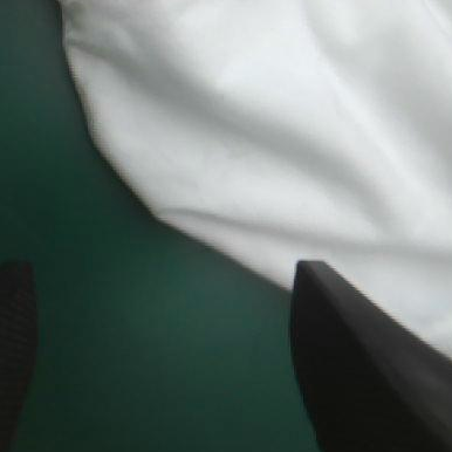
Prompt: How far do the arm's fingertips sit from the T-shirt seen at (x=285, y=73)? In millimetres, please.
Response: The straight-line distance between the gripper tips and the T-shirt seen at (x=285, y=73) is 116 mm.

